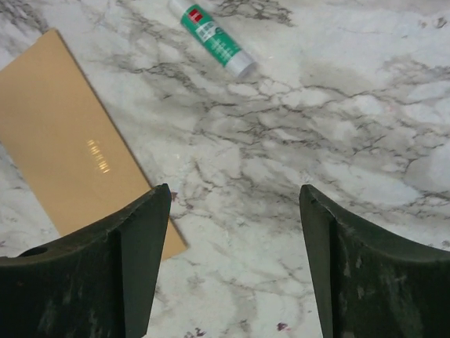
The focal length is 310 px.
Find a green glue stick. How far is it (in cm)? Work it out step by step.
Pixel: (197, 20)
Endpoints: (201, 43), (218, 25)
Size in the image = sqrt((218 - 201)^2 + (43 - 25)^2) = 25 px
Actual size: about 1.8 cm
Depth = focal length * actual size / size in the image = 310 * 1.8 / 25 = 22.3 cm
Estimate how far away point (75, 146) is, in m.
0.274
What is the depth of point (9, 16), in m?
0.265
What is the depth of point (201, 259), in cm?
27.7
